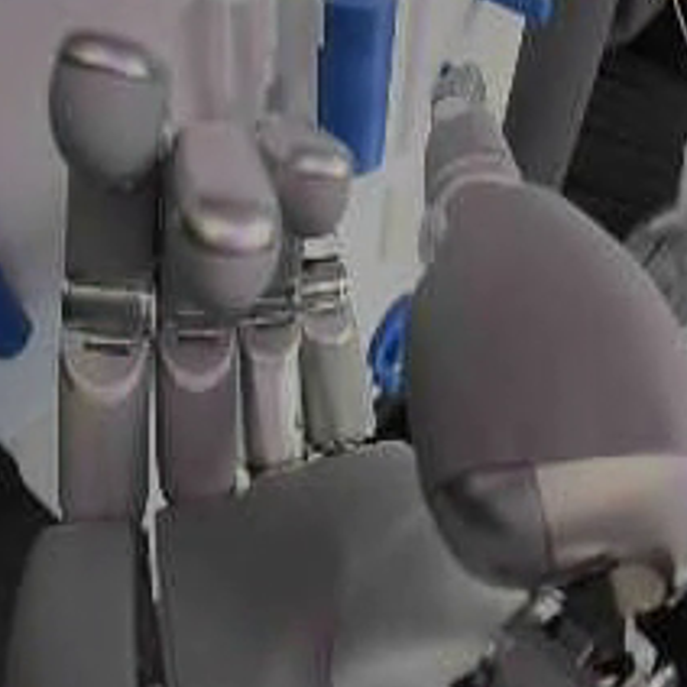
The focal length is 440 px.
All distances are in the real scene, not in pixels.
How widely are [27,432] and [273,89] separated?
150mm

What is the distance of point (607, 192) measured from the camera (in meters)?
1.280

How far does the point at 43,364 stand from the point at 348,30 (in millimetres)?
149

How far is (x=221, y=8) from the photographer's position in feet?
0.398

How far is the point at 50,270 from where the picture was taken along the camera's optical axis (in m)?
0.128

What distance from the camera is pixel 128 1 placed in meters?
0.100

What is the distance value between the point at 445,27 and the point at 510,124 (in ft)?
0.630

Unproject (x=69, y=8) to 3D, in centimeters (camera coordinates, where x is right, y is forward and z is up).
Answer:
(-7.7, 9.0, 6.7)

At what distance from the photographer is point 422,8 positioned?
0.615 feet

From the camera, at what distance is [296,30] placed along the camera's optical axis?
0.481 feet

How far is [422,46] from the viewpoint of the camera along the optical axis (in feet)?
0.663

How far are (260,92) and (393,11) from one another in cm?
5.6

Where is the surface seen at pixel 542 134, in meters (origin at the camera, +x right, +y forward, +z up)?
(0.247, 0.469, 0.196)

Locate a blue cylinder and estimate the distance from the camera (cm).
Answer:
[358, 72], 14.1 cm

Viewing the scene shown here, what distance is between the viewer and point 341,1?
0.125m
